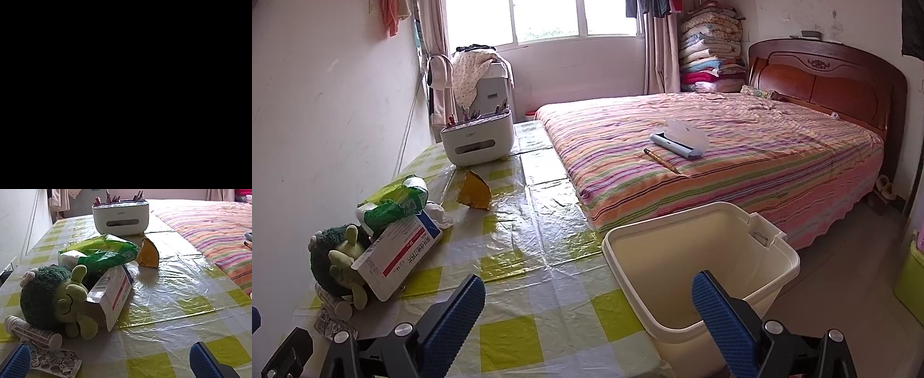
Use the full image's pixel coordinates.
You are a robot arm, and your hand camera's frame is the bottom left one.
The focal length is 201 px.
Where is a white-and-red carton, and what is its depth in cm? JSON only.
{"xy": [111, 294], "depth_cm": 29.1}
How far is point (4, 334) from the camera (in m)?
0.313
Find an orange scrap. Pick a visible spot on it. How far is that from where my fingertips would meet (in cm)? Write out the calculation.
Where the fingertips would meet: at (109, 343), depth ≈ 13.1 cm
Orange scrap: at (148, 255), depth ≈ 46.9 cm
Forward = object depth − fingertip depth = 46.9 − 13.1 = 33.8 cm
Right of the fingertips ≈ 9.3 cm
Down from the fingertips ≈ -12.0 cm
Total distance = √(forward² + right² + down²) = √(33.8² + 9.3² + (-12.0)²) = 37.1 cm
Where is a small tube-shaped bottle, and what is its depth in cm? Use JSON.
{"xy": [32, 332], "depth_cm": 27.3}
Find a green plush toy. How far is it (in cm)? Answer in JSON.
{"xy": [56, 300], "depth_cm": 25.8}
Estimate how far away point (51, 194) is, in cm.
164.9
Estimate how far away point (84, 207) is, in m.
2.173
